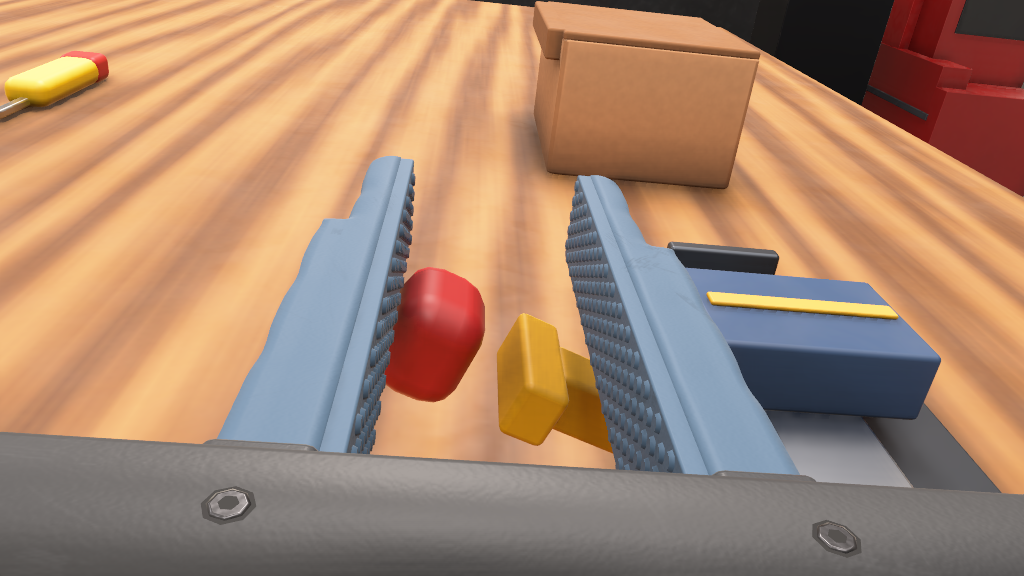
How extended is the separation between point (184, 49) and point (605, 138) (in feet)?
1.55

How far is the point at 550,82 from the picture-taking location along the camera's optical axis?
0.55m

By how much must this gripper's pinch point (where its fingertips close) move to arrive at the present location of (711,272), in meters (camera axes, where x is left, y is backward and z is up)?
(-0.081, -0.083, -0.016)

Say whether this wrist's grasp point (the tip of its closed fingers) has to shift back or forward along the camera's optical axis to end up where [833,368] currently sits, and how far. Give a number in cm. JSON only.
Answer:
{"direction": "forward", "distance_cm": 4.2}

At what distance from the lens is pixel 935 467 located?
0.841 ft

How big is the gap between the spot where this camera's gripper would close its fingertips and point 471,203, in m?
0.26

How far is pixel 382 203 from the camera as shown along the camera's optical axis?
0.17m

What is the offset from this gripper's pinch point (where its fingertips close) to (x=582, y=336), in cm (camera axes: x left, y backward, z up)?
(-3.6, -12.8, -4.3)

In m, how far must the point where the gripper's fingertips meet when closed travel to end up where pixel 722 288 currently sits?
0.11

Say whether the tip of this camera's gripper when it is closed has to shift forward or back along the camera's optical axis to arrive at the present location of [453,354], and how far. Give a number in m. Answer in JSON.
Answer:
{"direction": "back", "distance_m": 0.030}

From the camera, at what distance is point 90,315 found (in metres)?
0.31

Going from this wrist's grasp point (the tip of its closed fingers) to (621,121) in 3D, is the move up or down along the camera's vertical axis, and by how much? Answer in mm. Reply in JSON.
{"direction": "up", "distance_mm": 90}

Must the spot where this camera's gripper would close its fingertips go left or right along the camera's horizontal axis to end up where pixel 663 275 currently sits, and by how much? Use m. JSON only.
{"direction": "right", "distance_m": 0.035}

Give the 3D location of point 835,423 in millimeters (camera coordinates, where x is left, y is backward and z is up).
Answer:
(-108, -255, -45)

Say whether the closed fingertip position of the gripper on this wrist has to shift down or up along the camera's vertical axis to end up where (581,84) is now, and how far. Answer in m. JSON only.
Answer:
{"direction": "up", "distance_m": 0.112}

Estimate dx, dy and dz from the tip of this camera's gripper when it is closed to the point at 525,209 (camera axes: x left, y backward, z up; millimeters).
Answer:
(-14, -257, 26)

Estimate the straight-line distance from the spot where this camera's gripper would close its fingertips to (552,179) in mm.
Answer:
319

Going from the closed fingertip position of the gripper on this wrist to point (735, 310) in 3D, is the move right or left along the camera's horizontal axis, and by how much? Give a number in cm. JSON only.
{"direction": "right", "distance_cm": 8.3}

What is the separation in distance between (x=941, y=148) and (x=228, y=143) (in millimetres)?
2340

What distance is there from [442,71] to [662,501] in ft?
2.49
